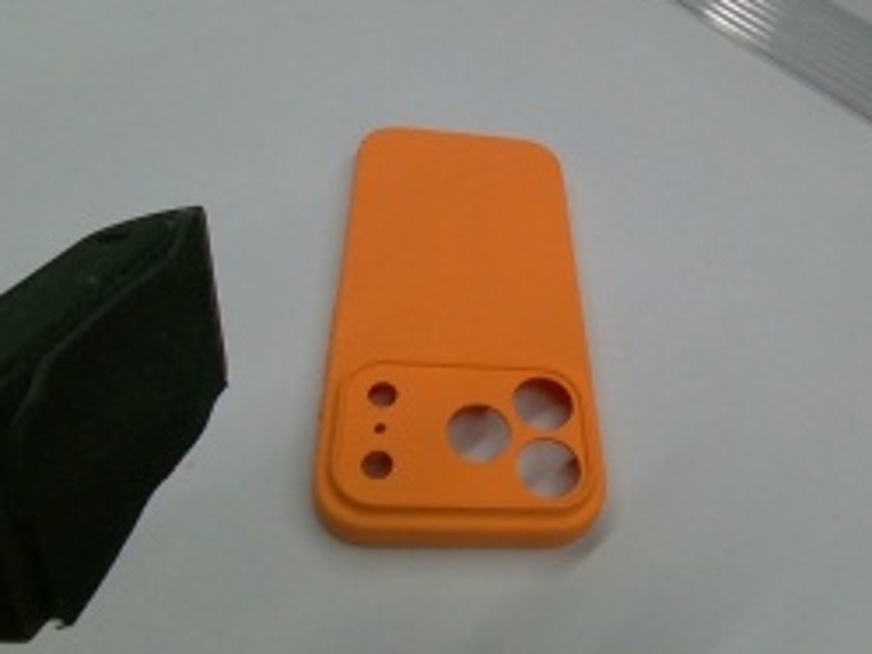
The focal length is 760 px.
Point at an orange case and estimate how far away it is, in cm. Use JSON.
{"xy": [460, 435], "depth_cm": 20.4}
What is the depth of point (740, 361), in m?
0.251
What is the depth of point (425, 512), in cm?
18.4
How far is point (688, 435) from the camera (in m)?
0.227
